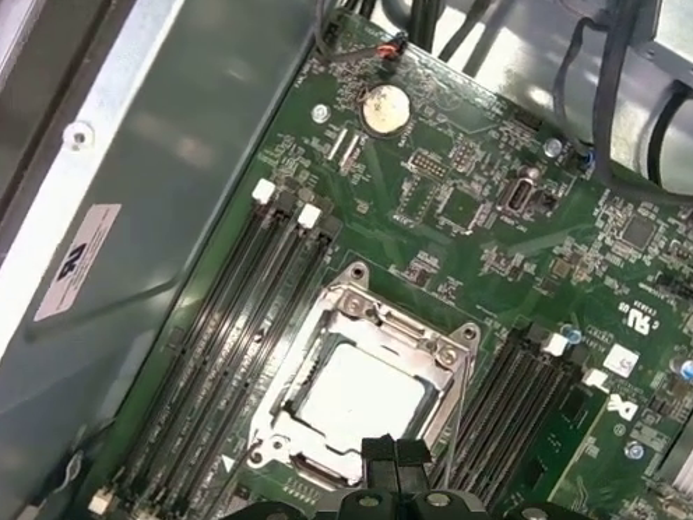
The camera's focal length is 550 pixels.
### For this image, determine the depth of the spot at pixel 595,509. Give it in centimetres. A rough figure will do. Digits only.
25

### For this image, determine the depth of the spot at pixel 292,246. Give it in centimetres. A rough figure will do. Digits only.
24

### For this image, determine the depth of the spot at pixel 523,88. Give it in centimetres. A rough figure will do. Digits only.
25

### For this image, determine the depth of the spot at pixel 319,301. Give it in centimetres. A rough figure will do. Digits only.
24

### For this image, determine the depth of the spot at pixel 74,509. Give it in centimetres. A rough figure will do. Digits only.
26

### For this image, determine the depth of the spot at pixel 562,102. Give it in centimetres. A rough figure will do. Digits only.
25

